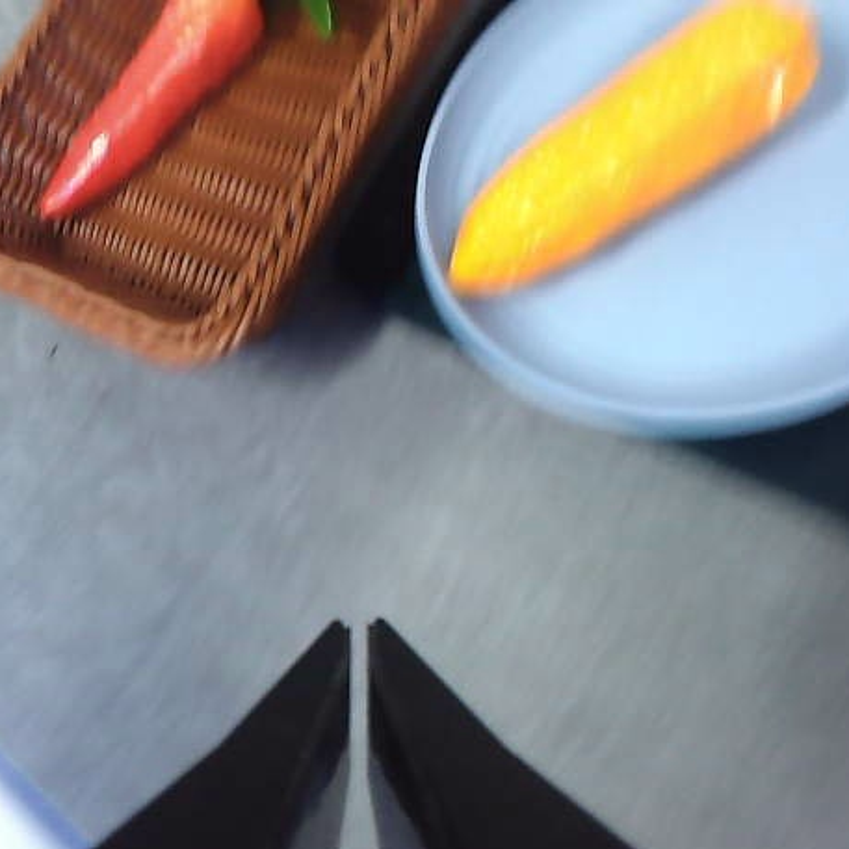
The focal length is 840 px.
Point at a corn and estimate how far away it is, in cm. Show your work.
Position in the image: (708, 91)
Edges: (589, 94), (668, 200)
Apparent span = √((668 - 589)² + (200 - 94)²) = 132 px
Real span ≈ 4.5 cm
Depth = focal length · real span / apparent span = 840 · 4.5 / 132 = 28.6 cm
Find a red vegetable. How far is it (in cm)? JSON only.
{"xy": [201, 38], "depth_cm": 36.8}
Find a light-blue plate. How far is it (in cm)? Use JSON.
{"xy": [771, 298], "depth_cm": 28.4}
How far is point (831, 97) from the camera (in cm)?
29.5
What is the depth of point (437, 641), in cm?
29.4
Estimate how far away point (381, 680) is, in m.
0.099
